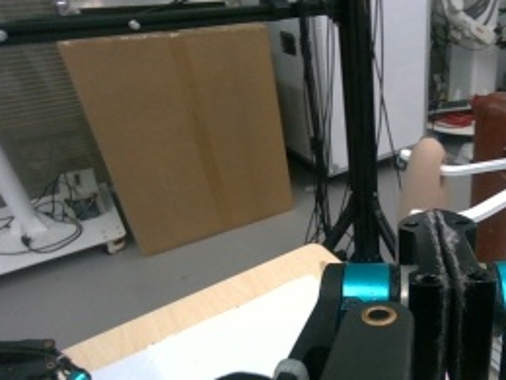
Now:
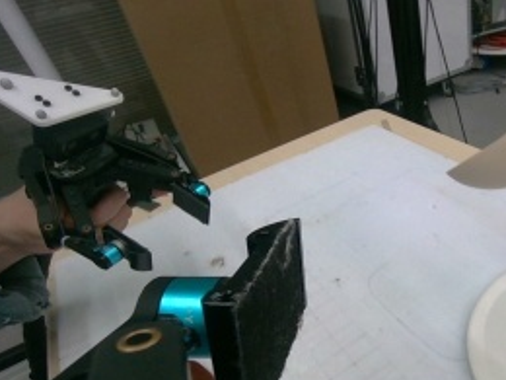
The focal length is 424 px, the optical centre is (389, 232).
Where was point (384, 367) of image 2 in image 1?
out of view
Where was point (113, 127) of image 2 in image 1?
[46, 177]
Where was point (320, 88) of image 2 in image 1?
[273, 158]
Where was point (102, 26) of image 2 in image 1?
[45, 70]
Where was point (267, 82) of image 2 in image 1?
[219, 150]
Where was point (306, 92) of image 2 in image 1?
[259, 161]
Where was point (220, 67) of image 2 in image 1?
[170, 133]
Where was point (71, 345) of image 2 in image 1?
out of view
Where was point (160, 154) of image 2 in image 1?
moved
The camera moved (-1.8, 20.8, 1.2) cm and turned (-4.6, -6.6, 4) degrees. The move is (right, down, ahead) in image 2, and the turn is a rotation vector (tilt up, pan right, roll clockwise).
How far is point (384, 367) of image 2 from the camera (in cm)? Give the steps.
Match in image 1: out of view, so can't triangulate
Estimated depth ≈ 34.6 cm
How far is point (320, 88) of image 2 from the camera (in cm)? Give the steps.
Match in image 1: (273, 158)
Lens distortion: small
Corrected for the turn = (273, 158) rotated by (4.6, 6.6, -4) degrees = (317, 131)
Disparity in y = 131 - 88 = 43 px
Pixels from centre = 131 - 232 = -101 px
Depth = (focal length · move down - pixels from centre · move ahead) / disparity = (424 · 20.8 - (-101) · 1.2) / 43 = (8819.2 - (-121.2)) / 43 = 8940.4 / 43 = 207.9 cm
